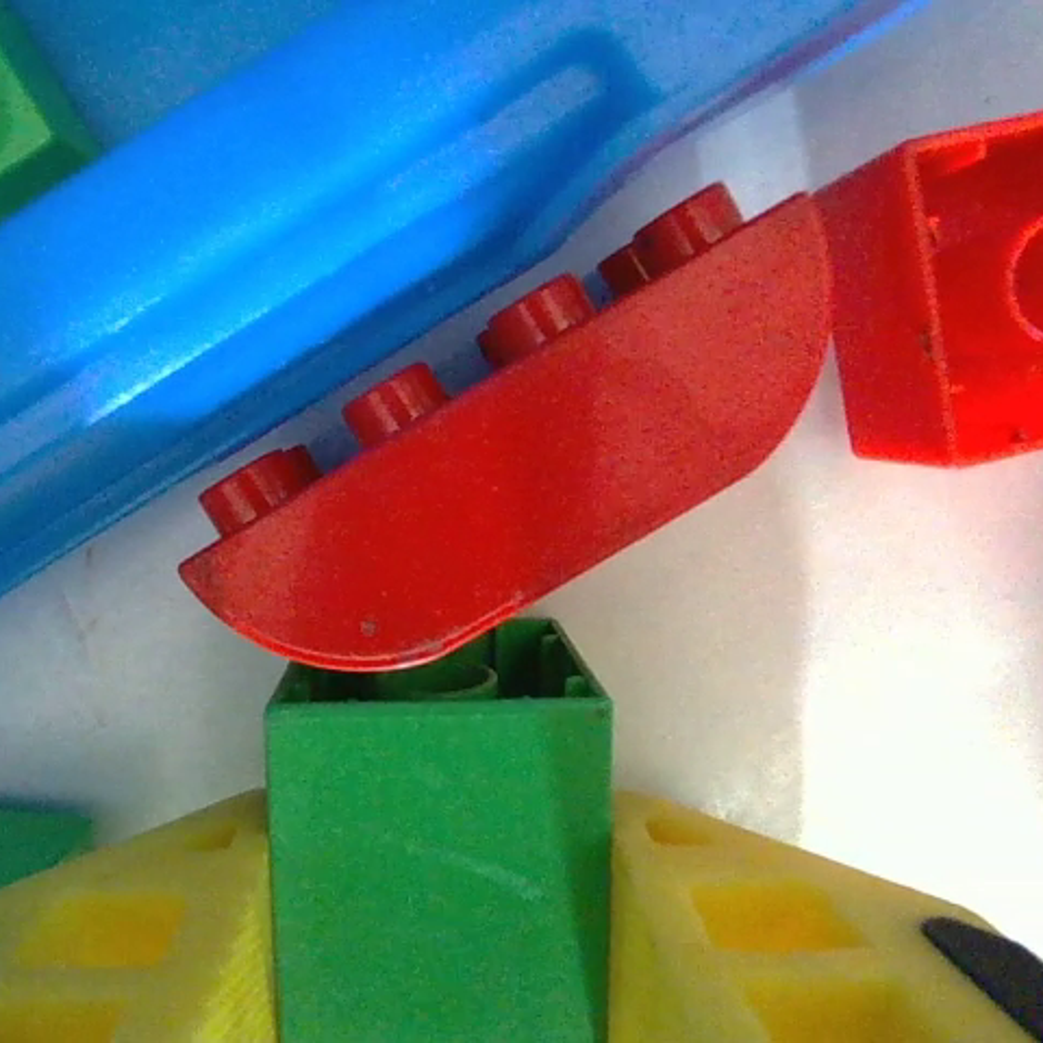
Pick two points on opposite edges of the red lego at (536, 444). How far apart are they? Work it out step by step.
Real size: about 6.0 cm
Edge pixels: (232, 627), (827, 271)
Apparent size = sqrt((827 - 232)^2 + (627 - 271)^2) = 693 px
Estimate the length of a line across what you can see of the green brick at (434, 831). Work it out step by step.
Real size: about 3.0 cm
Edge pixels: (272, 831), (609, 831)
Apparent size = 609 - 272 = 337 px
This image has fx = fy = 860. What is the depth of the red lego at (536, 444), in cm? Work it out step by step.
Depth = focal length * real size / apparent size = 860 * 6.0 / 693 = 7.4 cm
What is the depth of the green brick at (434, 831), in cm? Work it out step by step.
Depth = focal length * real size / apparent size = 860 * 3.0 / 337 = 7.7 cm
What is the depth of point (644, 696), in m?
0.109
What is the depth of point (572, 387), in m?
0.073
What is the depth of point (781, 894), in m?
0.070
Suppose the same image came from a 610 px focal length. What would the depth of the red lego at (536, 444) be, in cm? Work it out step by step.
Depth = focal length * real size / apparent size = 610 * 6.0 / 693 = 5.3 cm
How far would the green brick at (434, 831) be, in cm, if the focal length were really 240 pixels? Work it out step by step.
Depth = focal length * real size / apparent size = 240 * 3.0 / 337 = 2.1 cm
